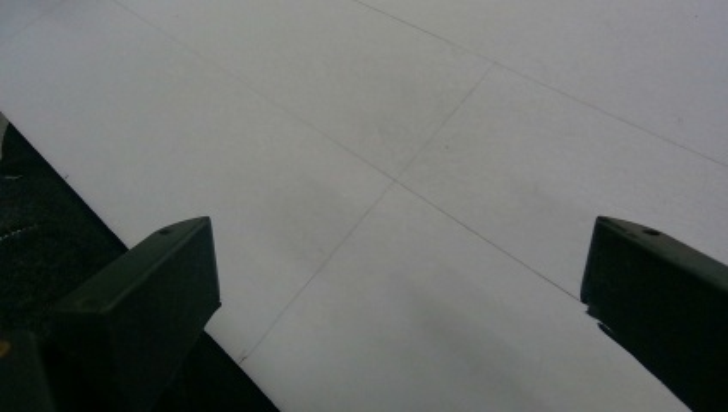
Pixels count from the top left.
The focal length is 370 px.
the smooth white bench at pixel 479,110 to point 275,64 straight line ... 127 mm
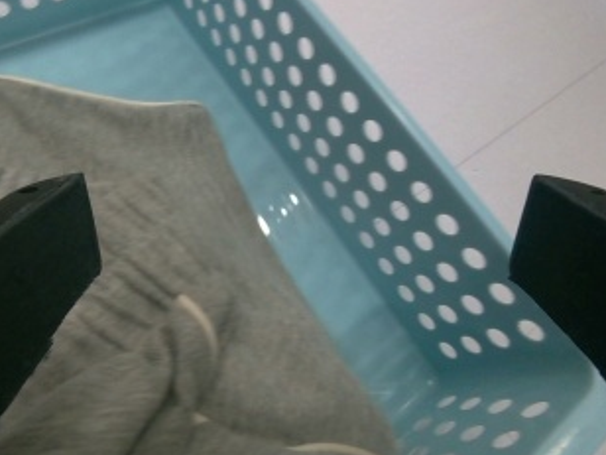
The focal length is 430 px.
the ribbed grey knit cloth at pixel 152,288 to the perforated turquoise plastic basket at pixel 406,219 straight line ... 101 mm
